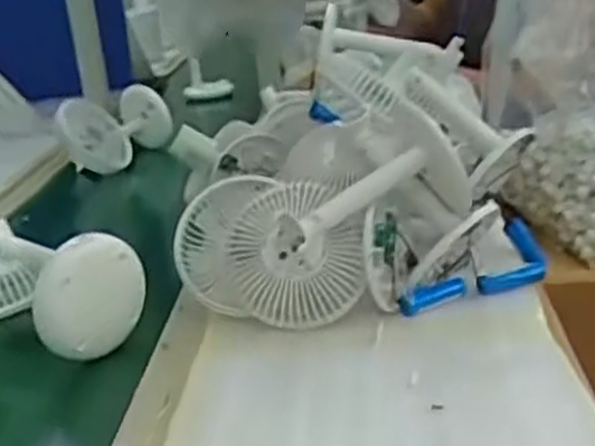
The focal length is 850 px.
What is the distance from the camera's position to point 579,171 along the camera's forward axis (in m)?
1.05

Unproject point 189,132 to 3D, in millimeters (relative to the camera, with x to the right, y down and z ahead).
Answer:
(-138, -115, 1104)

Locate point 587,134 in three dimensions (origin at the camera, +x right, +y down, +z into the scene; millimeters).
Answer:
(355, -108, 1039)

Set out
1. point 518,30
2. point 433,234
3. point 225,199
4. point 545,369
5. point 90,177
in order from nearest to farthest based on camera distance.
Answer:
point 545,369 → point 225,199 → point 433,234 → point 518,30 → point 90,177

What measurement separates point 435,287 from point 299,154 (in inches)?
8.00

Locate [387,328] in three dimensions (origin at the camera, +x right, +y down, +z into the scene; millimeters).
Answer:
(78, 91, 727)

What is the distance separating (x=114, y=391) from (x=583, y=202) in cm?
60.5

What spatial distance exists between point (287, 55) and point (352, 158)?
145.2 centimetres

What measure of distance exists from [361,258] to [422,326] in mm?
82

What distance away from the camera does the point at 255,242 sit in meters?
0.76

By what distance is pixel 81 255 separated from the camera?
720 mm

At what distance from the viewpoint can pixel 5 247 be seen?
2.679 ft

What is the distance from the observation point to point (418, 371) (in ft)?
2.13

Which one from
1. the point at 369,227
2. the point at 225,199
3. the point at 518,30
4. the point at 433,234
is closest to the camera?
the point at 369,227

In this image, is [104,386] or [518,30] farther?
[518,30]

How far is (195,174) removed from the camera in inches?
43.78

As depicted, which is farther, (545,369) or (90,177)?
(90,177)

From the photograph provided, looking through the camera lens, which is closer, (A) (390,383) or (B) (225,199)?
(A) (390,383)

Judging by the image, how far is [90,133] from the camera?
1461 millimetres

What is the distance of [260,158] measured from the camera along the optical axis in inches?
39.67

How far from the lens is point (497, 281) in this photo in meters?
0.77

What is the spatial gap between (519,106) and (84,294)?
0.59 m

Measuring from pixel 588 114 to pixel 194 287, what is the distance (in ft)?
1.79
